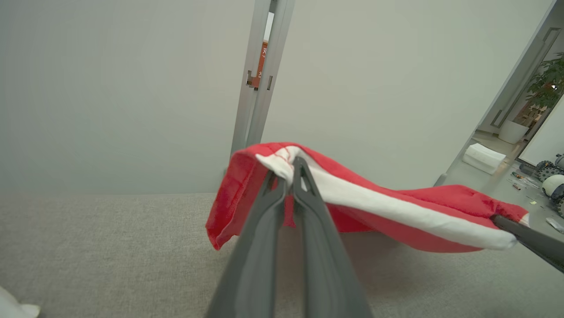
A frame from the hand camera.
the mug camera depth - not in the image
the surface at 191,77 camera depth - 45.8 centimeters
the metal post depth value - 51.1 centimeters
